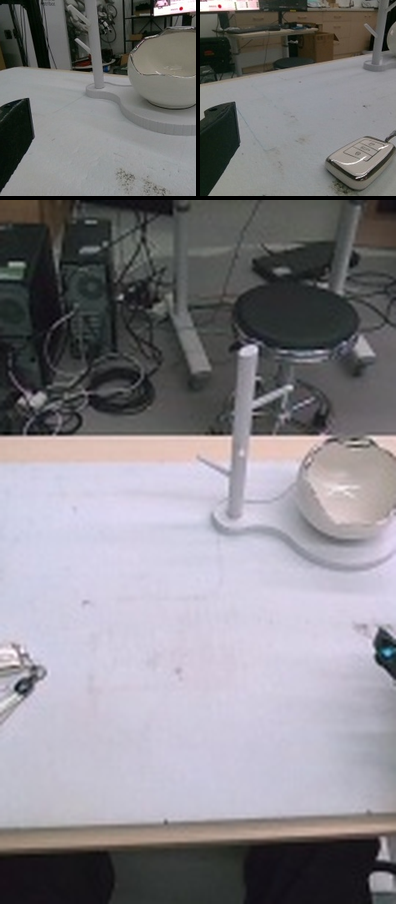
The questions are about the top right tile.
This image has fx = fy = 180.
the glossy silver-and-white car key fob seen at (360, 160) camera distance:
6.3 in
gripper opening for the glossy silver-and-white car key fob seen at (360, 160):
1.5 in
